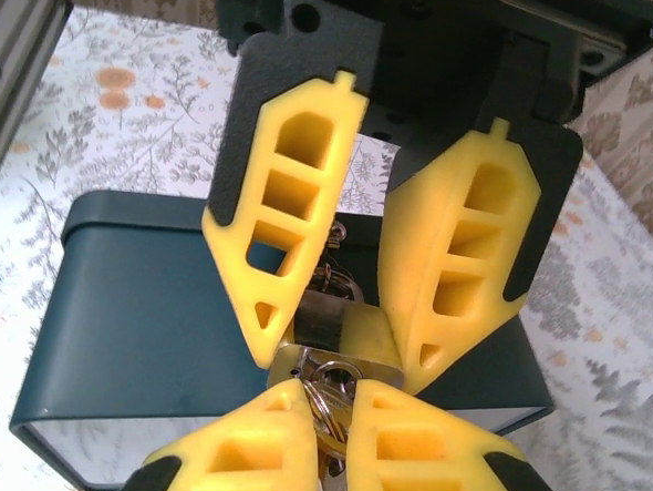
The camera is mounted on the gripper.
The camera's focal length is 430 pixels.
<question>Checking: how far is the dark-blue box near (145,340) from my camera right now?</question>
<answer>about 12.1 centimetres</answer>
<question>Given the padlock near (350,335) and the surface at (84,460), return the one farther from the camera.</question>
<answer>the surface at (84,460)</answer>
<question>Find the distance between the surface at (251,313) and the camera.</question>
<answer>about 9.2 centimetres</answer>
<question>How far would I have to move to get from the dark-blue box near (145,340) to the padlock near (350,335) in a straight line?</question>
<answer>about 6.0 centimetres</answer>
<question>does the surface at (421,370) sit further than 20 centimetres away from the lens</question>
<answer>no</answer>
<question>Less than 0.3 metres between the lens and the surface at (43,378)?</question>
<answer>yes</answer>
